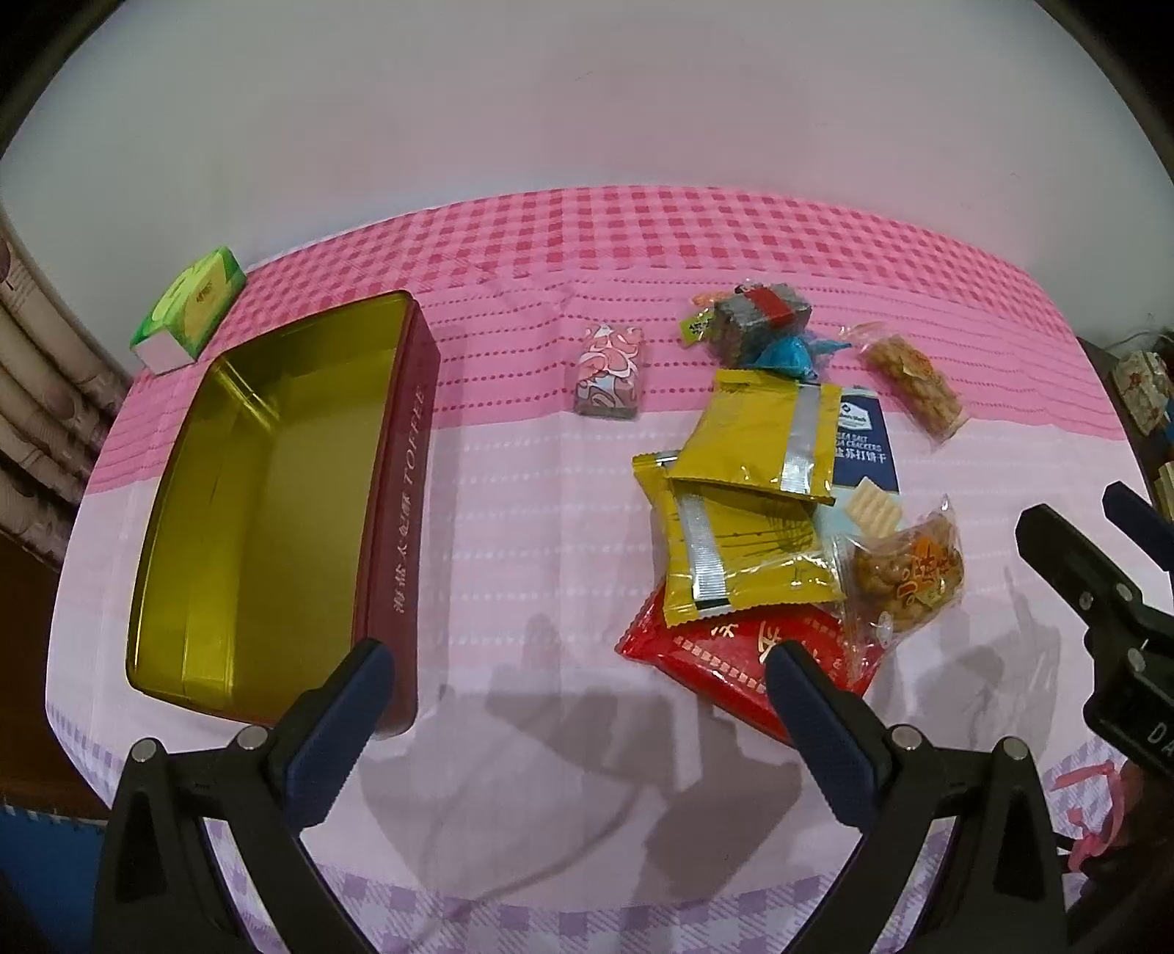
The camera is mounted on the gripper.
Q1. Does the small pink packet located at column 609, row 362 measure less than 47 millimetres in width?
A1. Yes.

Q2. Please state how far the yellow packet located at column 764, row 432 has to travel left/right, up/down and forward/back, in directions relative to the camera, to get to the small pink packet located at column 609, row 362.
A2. Left by 65 millimetres; up by 40 millimetres; forward by 36 millimetres.

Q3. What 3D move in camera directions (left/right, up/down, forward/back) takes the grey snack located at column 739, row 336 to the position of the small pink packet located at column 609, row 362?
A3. Left by 71 millimetres; down by 19 millimetres; forward by 1 millimetre.

